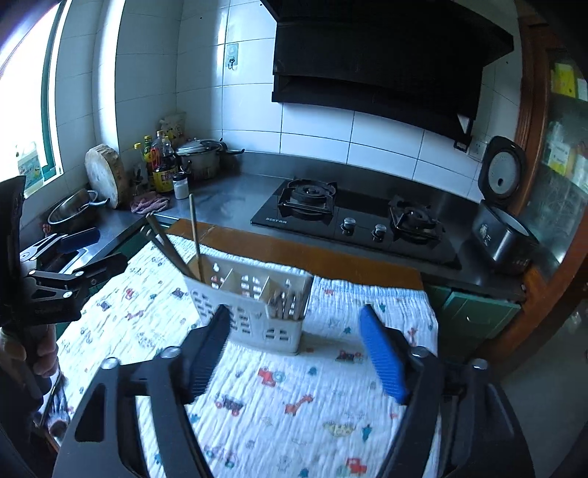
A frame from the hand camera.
What's the depth of the holder located at (254, 302) in this frame?
28.9 cm
What's the distance from my viewpoint to pixel (126, 346)?
32.7 cm
Looking at this photo, what's the depth of pixel (431, 289)?
62.0 cm
